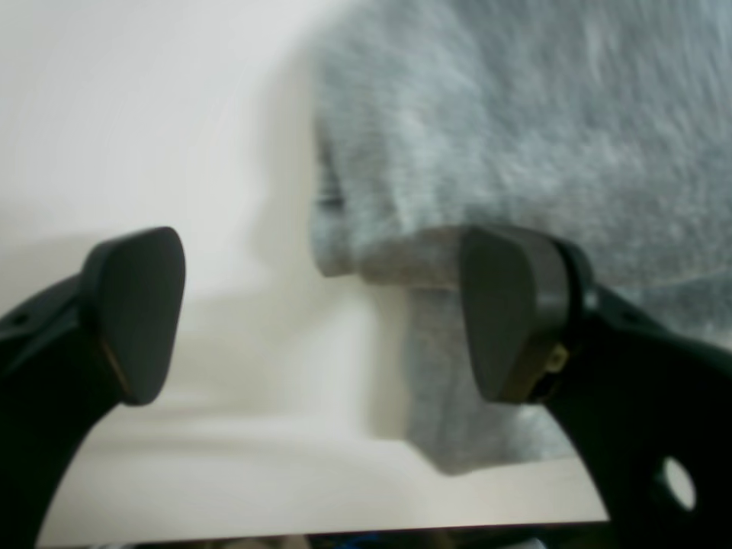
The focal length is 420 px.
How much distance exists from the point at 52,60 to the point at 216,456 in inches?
7.82

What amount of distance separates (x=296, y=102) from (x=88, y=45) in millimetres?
86

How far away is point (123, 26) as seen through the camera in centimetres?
14.7

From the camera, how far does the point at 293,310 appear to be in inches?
7.15

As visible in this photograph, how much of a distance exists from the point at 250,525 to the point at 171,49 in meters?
0.25

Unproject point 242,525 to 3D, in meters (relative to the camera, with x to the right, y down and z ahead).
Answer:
(-0.073, 0.148, 0.237)

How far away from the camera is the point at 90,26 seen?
0.15m

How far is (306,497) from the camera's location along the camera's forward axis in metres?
0.22

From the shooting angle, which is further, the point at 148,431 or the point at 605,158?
the point at 148,431

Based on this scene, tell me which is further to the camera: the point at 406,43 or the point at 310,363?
the point at 310,363

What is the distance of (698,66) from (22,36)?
0.24 metres

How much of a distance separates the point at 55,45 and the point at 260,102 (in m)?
0.09

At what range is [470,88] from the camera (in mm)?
138

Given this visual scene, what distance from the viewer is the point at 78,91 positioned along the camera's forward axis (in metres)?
0.16

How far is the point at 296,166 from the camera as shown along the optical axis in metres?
0.16

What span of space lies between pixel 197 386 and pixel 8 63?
16.1cm

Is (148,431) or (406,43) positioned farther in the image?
(148,431)

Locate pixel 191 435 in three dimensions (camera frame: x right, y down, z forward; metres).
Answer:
(-0.094, 0.087, 0.214)

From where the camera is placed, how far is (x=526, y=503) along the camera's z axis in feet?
0.67

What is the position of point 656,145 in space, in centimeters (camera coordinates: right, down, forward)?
(8.8, -4.0, 13.4)

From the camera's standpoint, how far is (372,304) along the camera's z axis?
0.588 feet
